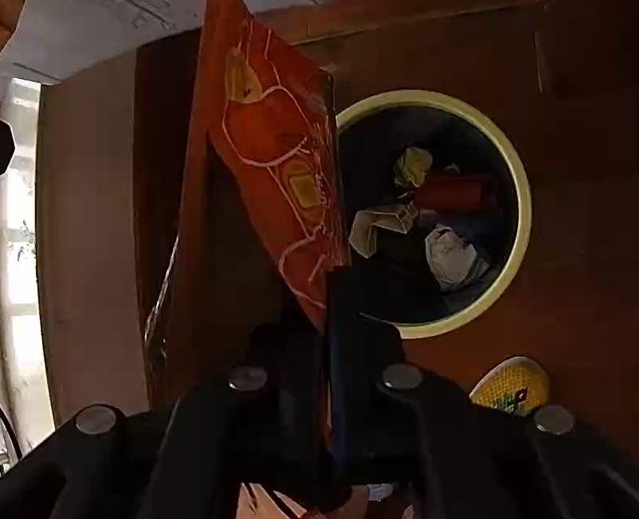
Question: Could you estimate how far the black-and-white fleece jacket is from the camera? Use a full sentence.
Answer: I can't find the black-and-white fleece jacket in this picture.

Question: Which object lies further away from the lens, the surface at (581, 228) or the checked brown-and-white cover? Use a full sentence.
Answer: I don't see any checked brown-and-white cover in this image.

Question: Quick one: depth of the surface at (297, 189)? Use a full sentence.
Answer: Seen from the camera, the surface at (297, 189) lies at a depth of 110 mm.

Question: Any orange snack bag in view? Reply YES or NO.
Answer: YES

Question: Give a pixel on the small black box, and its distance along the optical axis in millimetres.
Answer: This photo doesn't show any small black box.

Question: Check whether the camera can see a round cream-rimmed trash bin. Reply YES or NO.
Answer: YES

